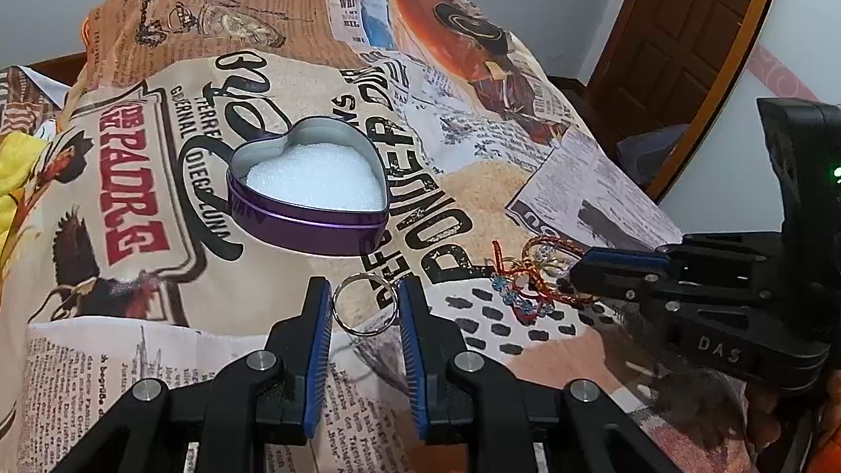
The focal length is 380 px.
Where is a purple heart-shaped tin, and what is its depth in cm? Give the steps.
Pixel: (302, 228)
Edge pixels: (227, 186), (388, 186)
Size in the image = 388 - 227 = 161 px
Physical size: about 9.6 cm
Depth = focal length * physical size / size in the image = 380 * 9.6 / 161 = 22.7 cm
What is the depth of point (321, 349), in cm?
8.6
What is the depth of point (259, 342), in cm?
16.4
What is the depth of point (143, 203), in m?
0.20
